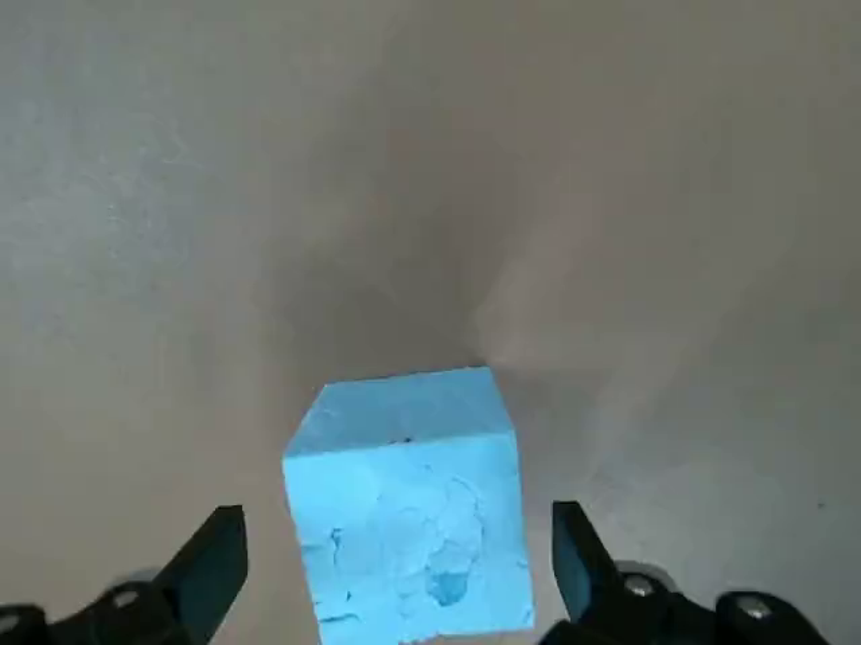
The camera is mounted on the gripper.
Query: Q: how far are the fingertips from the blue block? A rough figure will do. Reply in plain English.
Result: 2 centimeters.
